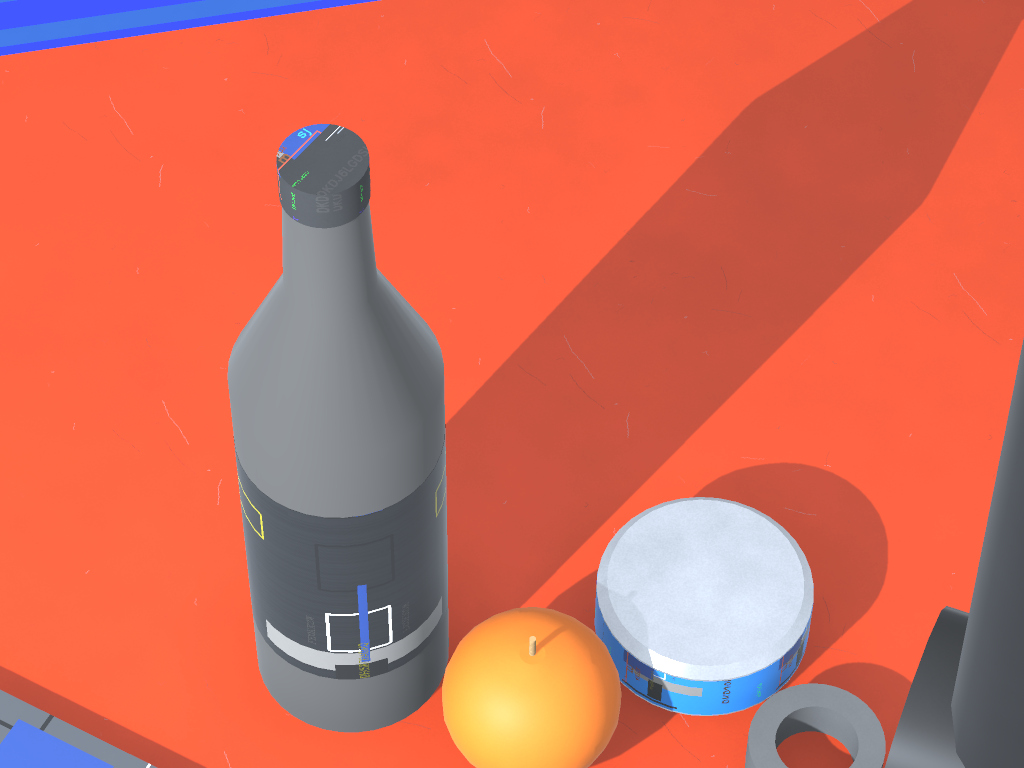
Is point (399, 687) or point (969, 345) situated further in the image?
point (969, 345)

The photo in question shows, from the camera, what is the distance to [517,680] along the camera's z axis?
1223mm

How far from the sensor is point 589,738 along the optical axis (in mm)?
1231

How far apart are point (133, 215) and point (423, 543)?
0.982 ft

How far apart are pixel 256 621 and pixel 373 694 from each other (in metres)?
0.053

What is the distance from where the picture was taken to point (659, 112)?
4.823ft

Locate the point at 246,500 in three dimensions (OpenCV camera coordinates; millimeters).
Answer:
(-96, 42, 1187)

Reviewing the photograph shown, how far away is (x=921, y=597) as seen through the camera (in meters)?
1.319

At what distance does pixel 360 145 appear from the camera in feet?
3.489

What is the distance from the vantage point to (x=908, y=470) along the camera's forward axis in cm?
135.6

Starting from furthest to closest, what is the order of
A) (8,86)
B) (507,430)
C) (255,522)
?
(8,86) > (507,430) > (255,522)

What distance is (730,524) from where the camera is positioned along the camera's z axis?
4.256ft

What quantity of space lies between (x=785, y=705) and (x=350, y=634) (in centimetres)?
17.4

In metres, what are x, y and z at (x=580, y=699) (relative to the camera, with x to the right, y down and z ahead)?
(0.026, 0.118, 1.226)

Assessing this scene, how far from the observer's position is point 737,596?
127.7 cm

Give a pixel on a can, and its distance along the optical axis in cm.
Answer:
(704,605), 127.5 cm

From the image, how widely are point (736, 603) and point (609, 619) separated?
5.0 centimetres
